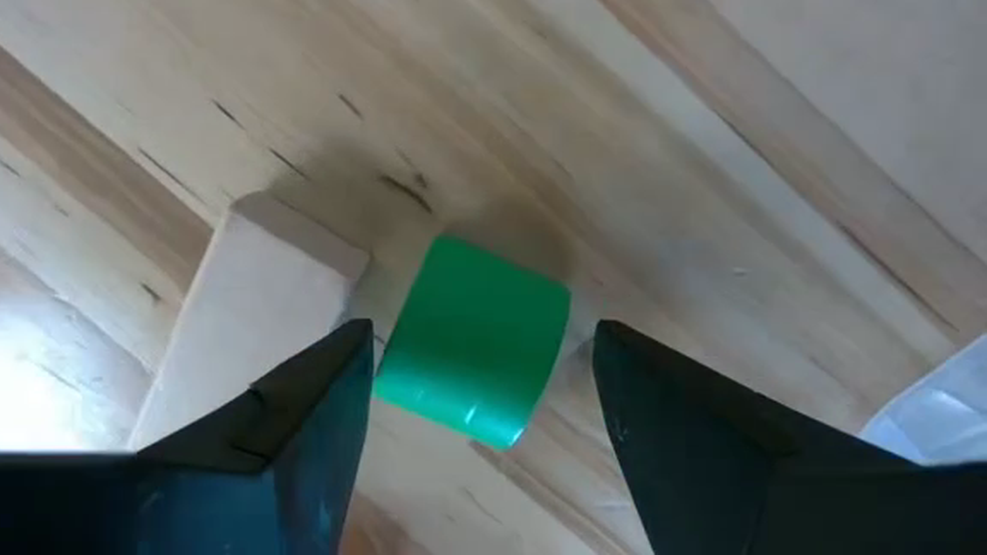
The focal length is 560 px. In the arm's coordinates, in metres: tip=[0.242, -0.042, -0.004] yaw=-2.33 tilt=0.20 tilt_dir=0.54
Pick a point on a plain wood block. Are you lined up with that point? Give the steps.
Plain wood block: at (240, 324)
Where the gripper would land: (494, 348)
Offset right in the picture ≈ -0.054 m
Offset up in the picture ≈ 0.001 m
Picture right, in the arm's axes = (cos(yaw), sin(yaw)) = (cos(-2.33), sin(-2.33)) = (-0.688, -0.725)
Picture up, in the arm's axes = (-sin(yaw), cos(yaw)) = (0.725, -0.688)
Move = offset right * picture right + offset up * picture up = -0.054 * (-0.688, -0.725) + 0.001 * (0.725, -0.688) = (0.038, 0.038) m
Target = tip + move = (0.242, -0.042) + (0.038, 0.038) = (0.280, -0.004) m
Distance to move = sqrt(0.038^2 + 0.038^2) = 0.054 m
Lined up (within 0.02 m)? 0.054 >= 0.02, so no
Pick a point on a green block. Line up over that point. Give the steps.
Green block: at (470, 345)
Where the gripper would land: (494, 348)
Offset right in the picture ≈ -0.004 m
Offset up in the picture ≈ 0.004 m
Picture right, in the arm's axes = (cos(yaw), sin(yaw)) = (cos(-2.33), sin(-2.33)) = (-0.688, -0.725)
Picture up, in the arm's axes = (-sin(yaw), cos(yaw)) = (0.725, -0.688)
Move = offset right * picture right + offset up * picture up = -0.004 * (-0.688, -0.725) + 0.004 * (0.725, -0.688) = (0.006, 0.000) m
Target = tip + move = (0.242, -0.042) + (0.006, 0.000) = (0.248, -0.042) m
Distance to move = sqrt(0.006^2 + 0.000^2) = 0.006 m
Lined up to begin with (within 0.02 m)? 0.006 < 0.02, so yes
